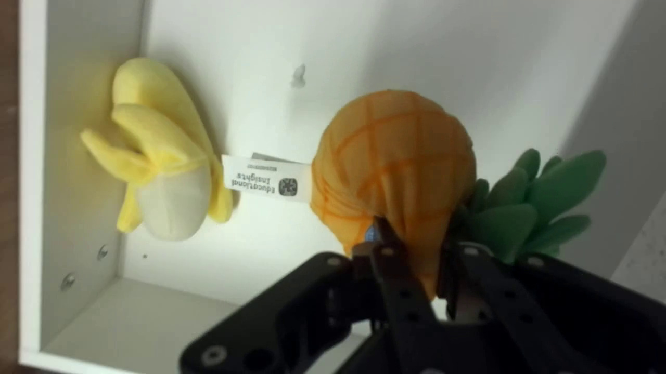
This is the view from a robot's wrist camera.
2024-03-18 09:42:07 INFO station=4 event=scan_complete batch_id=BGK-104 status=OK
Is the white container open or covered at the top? The white container is open at the top.
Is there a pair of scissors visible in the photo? No, there is not.
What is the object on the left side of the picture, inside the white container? A plush toy banana.
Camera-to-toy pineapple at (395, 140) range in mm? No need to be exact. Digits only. 152
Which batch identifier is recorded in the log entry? The recorded batch identifier is BGK-104.
